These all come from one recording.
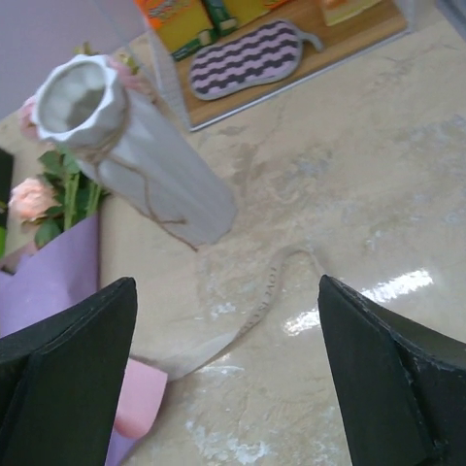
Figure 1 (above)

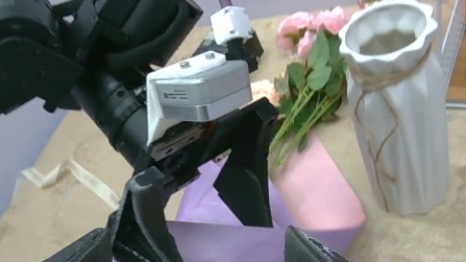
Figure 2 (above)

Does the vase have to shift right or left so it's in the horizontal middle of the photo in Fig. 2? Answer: left
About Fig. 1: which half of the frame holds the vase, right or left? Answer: left
